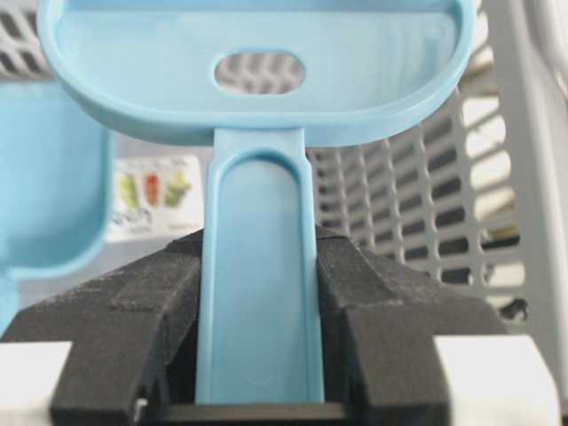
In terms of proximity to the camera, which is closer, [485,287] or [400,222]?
[485,287]

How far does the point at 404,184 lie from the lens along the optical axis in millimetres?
362

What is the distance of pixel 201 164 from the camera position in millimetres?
387

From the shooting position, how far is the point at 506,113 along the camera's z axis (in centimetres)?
25.4

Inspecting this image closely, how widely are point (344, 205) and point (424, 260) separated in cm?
11.7

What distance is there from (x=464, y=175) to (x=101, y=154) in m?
0.226

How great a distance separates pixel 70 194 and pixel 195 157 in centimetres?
8.5

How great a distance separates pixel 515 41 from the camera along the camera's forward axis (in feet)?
0.808

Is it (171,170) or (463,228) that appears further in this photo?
(171,170)

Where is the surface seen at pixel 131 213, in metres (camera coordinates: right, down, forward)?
(-0.094, 0.003, 0.373)

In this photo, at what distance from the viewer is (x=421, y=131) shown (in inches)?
13.13

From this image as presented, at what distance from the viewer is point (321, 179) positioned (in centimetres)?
46.8

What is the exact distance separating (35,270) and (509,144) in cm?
26.3

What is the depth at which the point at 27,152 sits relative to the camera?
0.370 m

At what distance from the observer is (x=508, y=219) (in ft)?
0.848

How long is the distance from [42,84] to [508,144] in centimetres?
29.7

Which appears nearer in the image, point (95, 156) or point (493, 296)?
point (493, 296)

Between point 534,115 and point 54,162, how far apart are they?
0.939ft

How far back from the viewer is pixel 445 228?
0.310 m

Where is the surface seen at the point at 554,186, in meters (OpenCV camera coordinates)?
(0.118, -0.010, 0.236)

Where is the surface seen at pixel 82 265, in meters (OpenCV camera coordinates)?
(-0.123, 0.036, 0.362)
